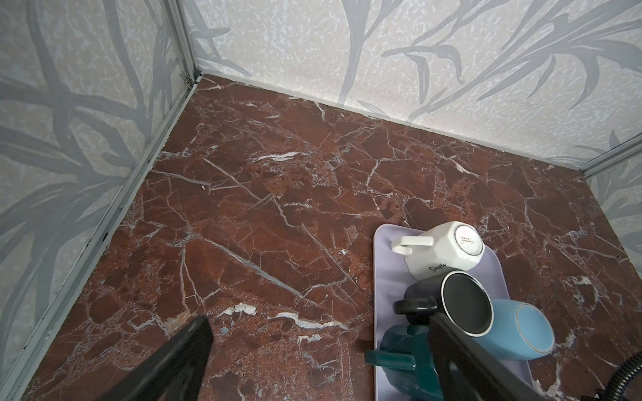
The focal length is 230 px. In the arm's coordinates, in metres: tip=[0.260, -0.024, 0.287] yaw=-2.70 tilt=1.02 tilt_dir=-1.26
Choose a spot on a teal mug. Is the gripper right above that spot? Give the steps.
Teal mug: at (404, 357)
Going straight down, the gripper lands at: (279, 340)
Error right in the image ≈ 0.152 m
Error up in the image ≈ -0.019 m
Image right, in the arm's axes = (cos(yaw), sin(yaw)) = (cos(-2.70), sin(-2.70)) = (-0.904, -0.427)
Image up, in the arm's axes = (-sin(yaw), cos(yaw)) = (0.427, -0.904)
Move = error right × image right + error up × image up = 0.152 × (-0.904, -0.427) + (-0.019) × (0.427, -0.904) = (-0.146, -0.048) m
Target = tip + move = (0.260, -0.024) + (-0.146, -0.048) = (0.114, -0.072) m
Length of the move = √((-0.146)² + (-0.048)²) = 0.154 m
Lined up (within 0.02 m)? 0.154 ≥ 0.02, so no
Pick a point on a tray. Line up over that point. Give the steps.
Tray: at (393, 277)
Going straight down, the gripper lands at: (279, 340)
Error right in the image ≈ 0.196 m
Error up in the image ≈ 0.090 m
Image right, in the arm's axes = (cos(yaw), sin(yaw)) = (cos(-2.70), sin(-2.70)) = (-0.904, -0.427)
Image up, in the arm's axes = (-sin(yaw), cos(yaw)) = (0.427, -0.904)
Move = error right × image right + error up × image up = 0.196 × (-0.904, -0.427) + 0.090 × (0.427, -0.904) = (-0.139, -0.165) m
Target = tip + move = (0.260, -0.024) + (-0.139, -0.165) = (0.121, -0.189) m
Length of the move = √((-0.139)² + (-0.165)²) = 0.216 m
Lined up before the move (within 0.02 m)? 0.216 ≥ 0.02, so no
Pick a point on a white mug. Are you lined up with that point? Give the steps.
White mug: at (444, 249)
Going straight down, the gripper lands at: (279, 340)
Error right in the image ≈ 0.235 m
Error up in the image ≈ 0.108 m
Image right, in the arm's axes = (cos(yaw), sin(yaw)) = (cos(-2.70), sin(-2.70)) = (-0.904, -0.427)
Image up, in the arm's axes = (-sin(yaw), cos(yaw)) = (0.427, -0.904)
Move = error right × image right + error up × image up = 0.235 × (-0.904, -0.427) + 0.108 × (0.427, -0.904) = (-0.166, -0.198) m
Target = tip + move = (0.260, -0.024) + (-0.166, -0.198) = (0.094, -0.222) m
Length of the move = √((-0.166)² + (-0.198)²) = 0.258 m
Lined up (within 0.02 m)? 0.258 ≥ 0.02, so no
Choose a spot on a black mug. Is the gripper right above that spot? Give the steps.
Black mug: at (451, 293)
Going straight down, the gripper lands at: (279, 340)
Error right in the image ≈ 0.228 m
Error up in the image ≈ 0.050 m
Image right, in the arm's axes = (cos(yaw), sin(yaw)) = (cos(-2.70), sin(-2.70)) = (-0.904, -0.427)
Image up, in the arm's axes = (-sin(yaw), cos(yaw)) = (0.427, -0.904)
Move = error right × image right + error up × image up = 0.228 × (-0.904, -0.427) + 0.050 × (0.427, -0.904) = (-0.185, -0.143) m
Target = tip + move = (0.260, -0.024) + (-0.185, -0.143) = (0.075, -0.167) m
Length of the move = √((-0.185)² + (-0.143)²) = 0.234 m
Lined up (within 0.02 m)? 0.234 ≥ 0.02, so no
